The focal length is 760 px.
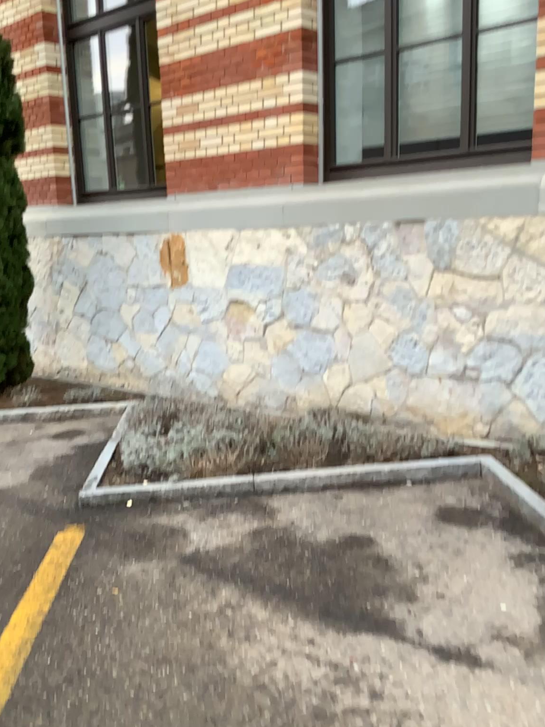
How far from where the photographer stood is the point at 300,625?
2.82m

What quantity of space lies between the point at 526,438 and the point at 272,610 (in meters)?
2.37

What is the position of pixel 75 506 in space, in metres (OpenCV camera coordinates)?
(-1.12, 0.82, 4.27)

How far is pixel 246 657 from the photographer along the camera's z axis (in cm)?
262

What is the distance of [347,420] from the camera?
15.7ft

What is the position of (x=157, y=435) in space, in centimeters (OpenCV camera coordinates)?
(-73, 46, 480)

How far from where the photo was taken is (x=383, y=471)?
4.44 m

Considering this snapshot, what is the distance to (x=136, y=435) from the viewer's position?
190 inches

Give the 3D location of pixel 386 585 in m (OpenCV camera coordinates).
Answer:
(0.47, 0.92, 3.12)

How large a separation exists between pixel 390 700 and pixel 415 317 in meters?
3.05

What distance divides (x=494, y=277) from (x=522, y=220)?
367mm

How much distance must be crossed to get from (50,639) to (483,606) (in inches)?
65.5

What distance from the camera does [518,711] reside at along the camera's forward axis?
2277 mm

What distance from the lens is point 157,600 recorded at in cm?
308

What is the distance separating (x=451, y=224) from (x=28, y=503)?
3.08m

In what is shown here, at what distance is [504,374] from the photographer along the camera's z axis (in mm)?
4706

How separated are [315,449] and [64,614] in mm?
2031

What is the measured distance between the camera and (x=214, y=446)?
4.67 m
